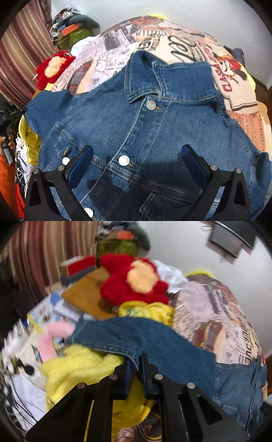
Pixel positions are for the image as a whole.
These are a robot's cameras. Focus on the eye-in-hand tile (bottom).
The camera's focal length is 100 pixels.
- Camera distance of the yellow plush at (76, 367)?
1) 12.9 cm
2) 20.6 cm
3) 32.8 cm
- 1)
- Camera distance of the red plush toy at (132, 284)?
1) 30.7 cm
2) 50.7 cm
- 1)
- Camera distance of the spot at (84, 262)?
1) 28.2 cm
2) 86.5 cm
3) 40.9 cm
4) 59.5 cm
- 4)
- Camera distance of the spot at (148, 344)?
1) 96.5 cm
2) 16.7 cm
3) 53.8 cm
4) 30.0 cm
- 2)
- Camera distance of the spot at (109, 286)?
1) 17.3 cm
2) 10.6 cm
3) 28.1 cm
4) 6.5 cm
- 3)
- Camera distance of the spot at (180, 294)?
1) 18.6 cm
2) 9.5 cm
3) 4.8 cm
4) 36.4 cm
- 4)
